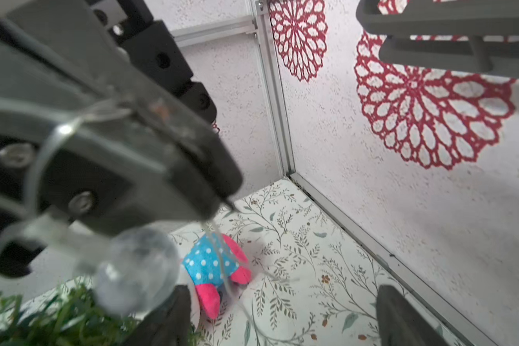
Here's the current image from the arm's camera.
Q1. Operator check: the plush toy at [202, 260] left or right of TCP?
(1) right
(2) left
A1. 2

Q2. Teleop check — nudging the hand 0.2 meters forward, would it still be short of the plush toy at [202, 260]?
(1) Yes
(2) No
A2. 1

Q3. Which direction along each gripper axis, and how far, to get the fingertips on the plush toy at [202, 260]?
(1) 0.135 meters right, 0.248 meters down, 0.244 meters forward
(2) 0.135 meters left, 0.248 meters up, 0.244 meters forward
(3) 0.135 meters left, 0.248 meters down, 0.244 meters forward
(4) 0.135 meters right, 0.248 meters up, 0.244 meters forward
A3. 3

